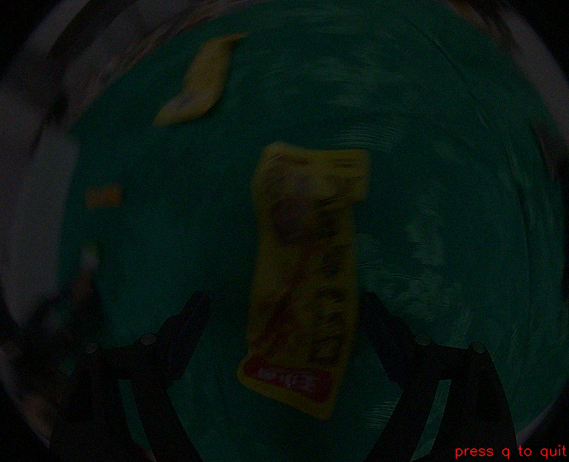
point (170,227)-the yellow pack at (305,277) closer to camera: The yellow pack at (305,277).
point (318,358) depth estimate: 4.5 inches.
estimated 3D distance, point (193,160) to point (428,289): 7.7 inches.
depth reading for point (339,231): 4.9 inches.
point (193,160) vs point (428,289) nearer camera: Point (428,289).
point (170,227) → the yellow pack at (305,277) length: 4.4 inches.
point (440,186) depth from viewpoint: 4.4 inches.
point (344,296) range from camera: 4.6 inches.
